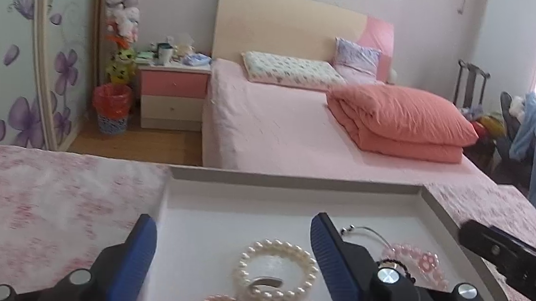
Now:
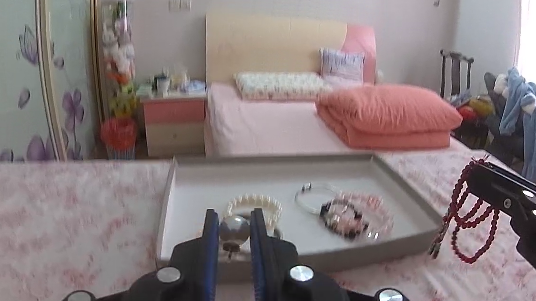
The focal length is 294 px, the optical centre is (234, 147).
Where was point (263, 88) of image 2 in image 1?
[272, 70]
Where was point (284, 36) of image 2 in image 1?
[300, 19]
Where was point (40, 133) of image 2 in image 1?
[26, 95]
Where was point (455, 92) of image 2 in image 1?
[467, 104]
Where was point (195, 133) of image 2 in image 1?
[193, 109]
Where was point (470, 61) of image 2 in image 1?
[486, 76]
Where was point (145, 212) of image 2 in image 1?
hidden
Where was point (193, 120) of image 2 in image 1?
[193, 95]
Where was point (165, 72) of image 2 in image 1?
[169, 41]
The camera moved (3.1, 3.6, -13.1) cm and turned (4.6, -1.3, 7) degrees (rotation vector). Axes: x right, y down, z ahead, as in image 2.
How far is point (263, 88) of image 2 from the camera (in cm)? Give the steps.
Same point in image 1: (272, 70)
Lens distortion: small
With the camera's turn undone = (272, 70) rotated by (-4.6, 1.3, -7) degrees = (270, 90)
Parallax in x = 270 - 263 = 7 px, too small to triangulate
Depth by eye ≈ 189.8 cm
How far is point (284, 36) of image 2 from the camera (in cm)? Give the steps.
Same point in image 1: (300, 19)
Lens distortion: too large to triangulate
Depth by eye ≈ 218.4 cm
